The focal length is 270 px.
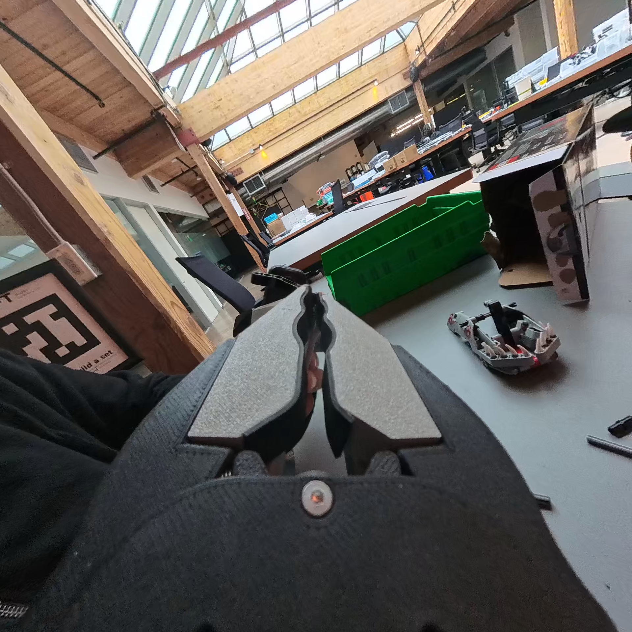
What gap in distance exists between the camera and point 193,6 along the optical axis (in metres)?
3.96

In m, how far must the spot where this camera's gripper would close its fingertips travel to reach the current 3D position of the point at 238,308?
1.21

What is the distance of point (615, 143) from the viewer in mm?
2548

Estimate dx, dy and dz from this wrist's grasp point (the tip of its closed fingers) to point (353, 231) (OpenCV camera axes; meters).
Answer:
(0.122, -0.256, 0.700)

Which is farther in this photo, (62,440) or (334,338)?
(62,440)

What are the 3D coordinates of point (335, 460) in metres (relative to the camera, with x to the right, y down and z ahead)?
(0.019, 0.138, 0.254)

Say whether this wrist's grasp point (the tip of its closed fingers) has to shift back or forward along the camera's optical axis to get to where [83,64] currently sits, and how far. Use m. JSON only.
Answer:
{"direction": "forward", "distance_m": 2.827}

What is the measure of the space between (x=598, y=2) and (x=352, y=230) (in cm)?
692.9

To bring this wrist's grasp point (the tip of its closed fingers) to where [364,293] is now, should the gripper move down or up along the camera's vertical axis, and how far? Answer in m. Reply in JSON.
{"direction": "up", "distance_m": 0.027}

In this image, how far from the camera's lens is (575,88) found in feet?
4.96

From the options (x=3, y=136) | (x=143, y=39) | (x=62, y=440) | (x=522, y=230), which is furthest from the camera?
(x=143, y=39)

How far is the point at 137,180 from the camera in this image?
4730 millimetres

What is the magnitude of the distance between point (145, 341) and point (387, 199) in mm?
1177

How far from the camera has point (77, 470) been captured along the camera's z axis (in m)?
0.25

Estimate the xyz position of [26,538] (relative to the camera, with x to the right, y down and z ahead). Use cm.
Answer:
(-21.5, 16.6, 19.7)

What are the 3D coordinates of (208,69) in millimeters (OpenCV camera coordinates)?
(-1886, -4329, 4652)

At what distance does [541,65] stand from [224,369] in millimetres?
6415

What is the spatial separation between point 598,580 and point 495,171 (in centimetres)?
35.9

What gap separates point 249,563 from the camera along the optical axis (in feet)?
0.14

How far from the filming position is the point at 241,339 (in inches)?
3.78

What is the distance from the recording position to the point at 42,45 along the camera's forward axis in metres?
2.61

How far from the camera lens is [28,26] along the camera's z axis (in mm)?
2411

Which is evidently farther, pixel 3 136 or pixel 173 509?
pixel 3 136

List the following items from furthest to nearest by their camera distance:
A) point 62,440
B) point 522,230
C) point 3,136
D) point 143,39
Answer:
point 143,39 → point 3,136 → point 522,230 → point 62,440

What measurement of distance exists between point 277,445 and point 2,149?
115.2 cm

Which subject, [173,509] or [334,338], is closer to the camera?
[173,509]

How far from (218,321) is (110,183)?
2.55 meters
